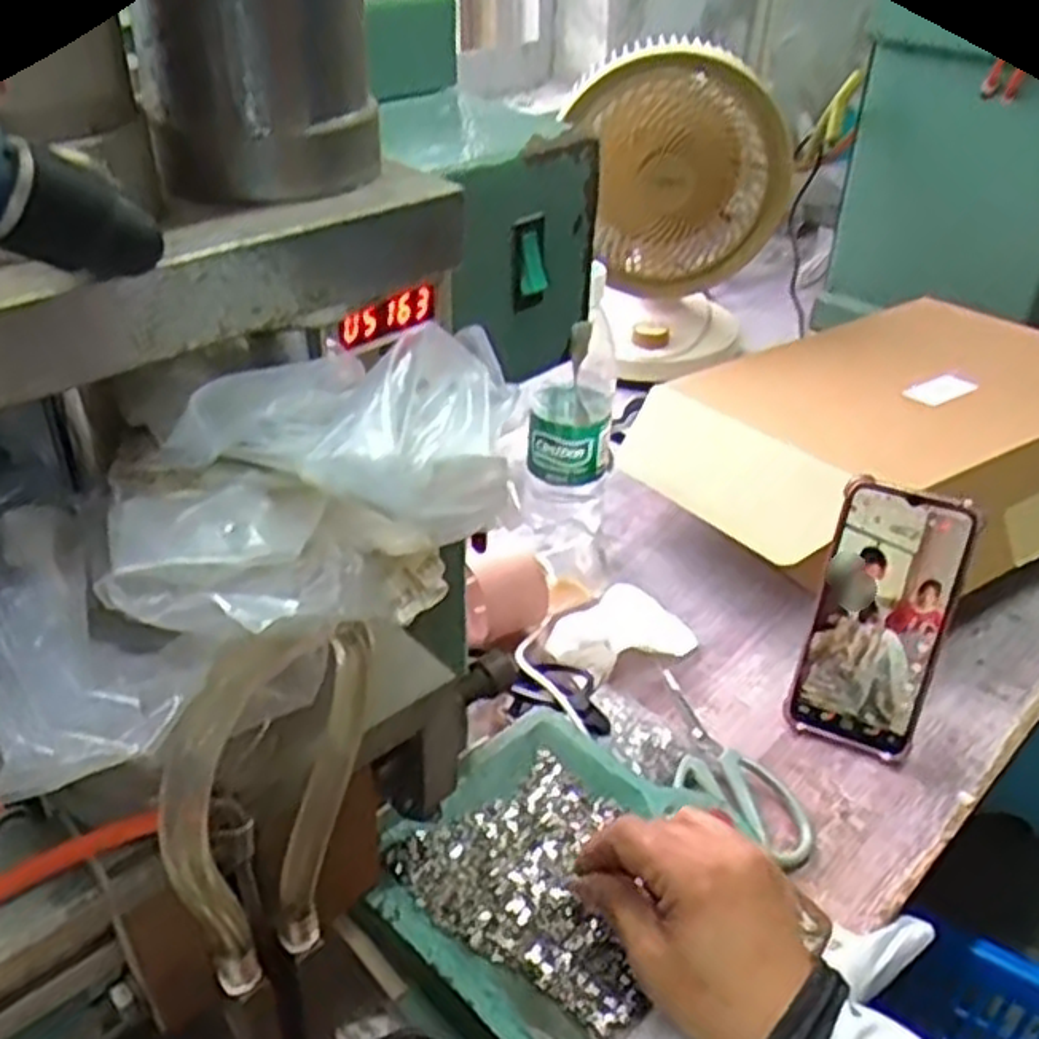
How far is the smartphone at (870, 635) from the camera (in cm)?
60.6
